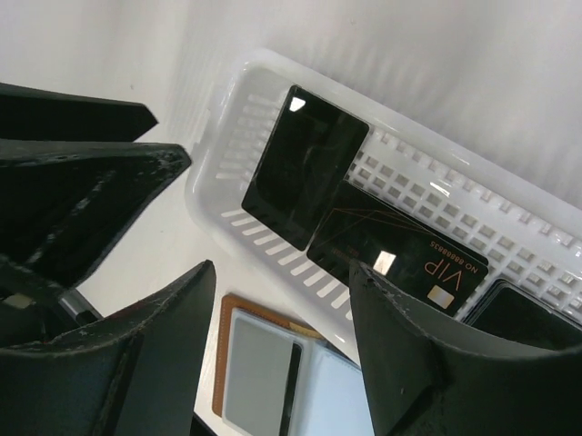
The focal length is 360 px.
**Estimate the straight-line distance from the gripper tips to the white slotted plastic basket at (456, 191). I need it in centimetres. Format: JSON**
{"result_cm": 9.6}

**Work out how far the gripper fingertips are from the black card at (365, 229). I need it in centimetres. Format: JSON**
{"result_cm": 6.8}

